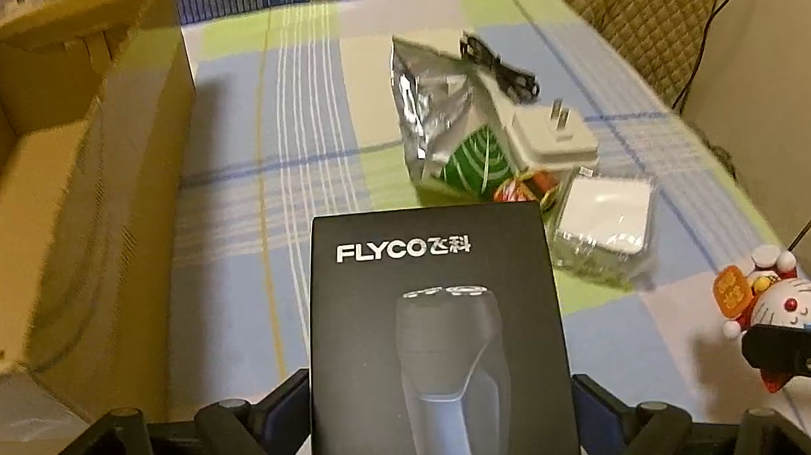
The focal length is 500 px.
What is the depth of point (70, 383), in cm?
13.6
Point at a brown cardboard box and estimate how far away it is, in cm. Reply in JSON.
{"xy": [56, 117], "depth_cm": 34.7}
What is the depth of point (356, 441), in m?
0.129
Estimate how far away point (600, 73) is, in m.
0.470
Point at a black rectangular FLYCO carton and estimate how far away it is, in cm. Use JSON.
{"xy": [441, 363], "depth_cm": 13.6}
